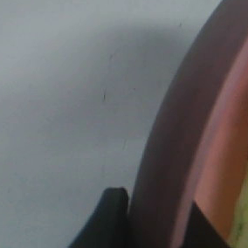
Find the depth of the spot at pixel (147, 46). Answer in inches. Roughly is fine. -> 13 in
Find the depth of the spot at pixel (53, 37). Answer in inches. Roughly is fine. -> 11 in
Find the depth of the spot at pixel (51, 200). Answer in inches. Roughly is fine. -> 12 in
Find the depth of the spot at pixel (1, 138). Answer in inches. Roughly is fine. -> 11 in
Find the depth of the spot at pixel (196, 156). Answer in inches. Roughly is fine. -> 3 in
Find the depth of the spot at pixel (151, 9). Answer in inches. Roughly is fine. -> 12 in
